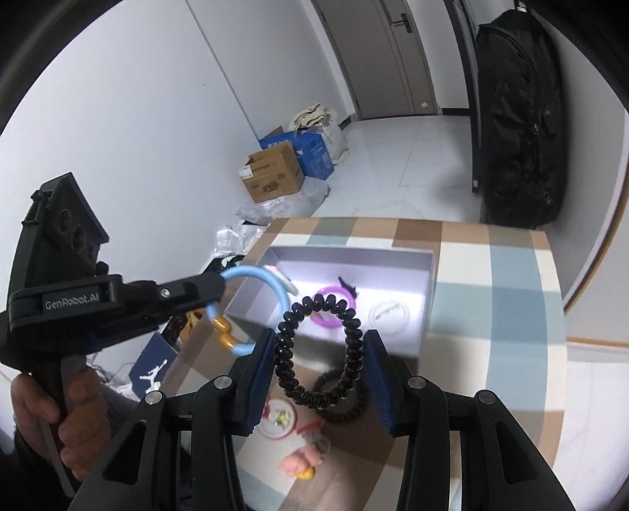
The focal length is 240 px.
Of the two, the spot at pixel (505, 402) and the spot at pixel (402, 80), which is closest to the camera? The spot at pixel (505, 402).
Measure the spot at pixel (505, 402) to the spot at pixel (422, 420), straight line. Approximately 15.4 cm.
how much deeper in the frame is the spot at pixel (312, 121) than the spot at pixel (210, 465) Approximately 118.9 cm.
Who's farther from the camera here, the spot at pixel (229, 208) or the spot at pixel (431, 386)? The spot at pixel (229, 208).
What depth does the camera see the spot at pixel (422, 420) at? Approximately 5.7 cm.
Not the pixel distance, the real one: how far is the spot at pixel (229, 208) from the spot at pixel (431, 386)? Approximately 125.5 cm.
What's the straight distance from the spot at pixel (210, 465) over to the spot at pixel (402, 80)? Approximately 257.0 cm.
